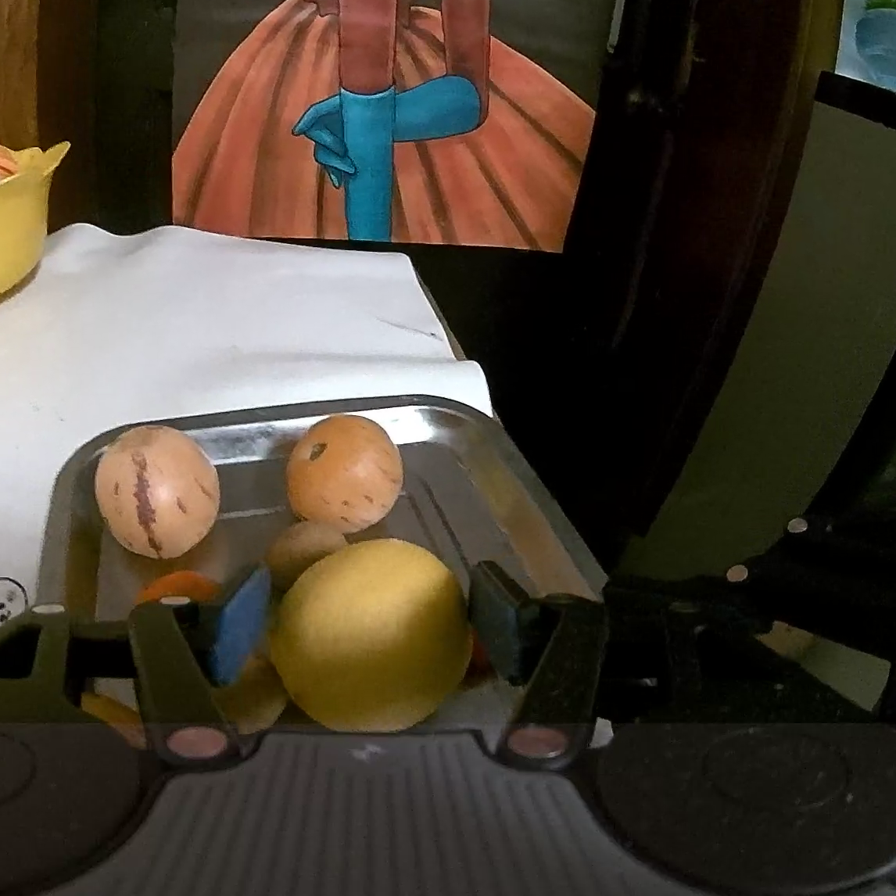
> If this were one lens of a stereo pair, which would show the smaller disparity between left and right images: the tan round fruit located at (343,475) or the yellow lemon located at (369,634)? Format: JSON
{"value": "the tan round fruit"}
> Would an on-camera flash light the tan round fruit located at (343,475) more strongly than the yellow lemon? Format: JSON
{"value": "no"}
